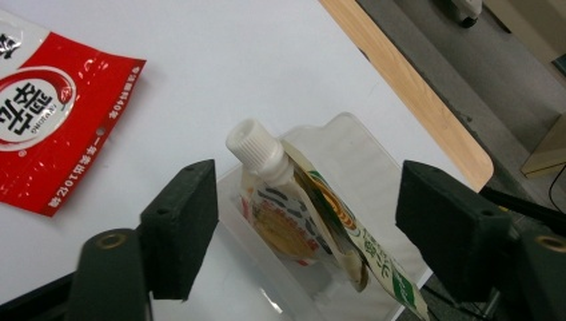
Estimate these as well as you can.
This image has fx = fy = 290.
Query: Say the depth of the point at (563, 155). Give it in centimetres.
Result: 117.1 cm
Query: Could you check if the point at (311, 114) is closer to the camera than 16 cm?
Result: Nope
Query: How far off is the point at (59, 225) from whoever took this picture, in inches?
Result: 8.9 in
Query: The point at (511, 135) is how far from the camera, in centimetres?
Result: 135.8 cm
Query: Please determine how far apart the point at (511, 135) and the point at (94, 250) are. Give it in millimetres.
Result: 1721 mm
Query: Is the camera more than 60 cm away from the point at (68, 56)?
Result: Nope
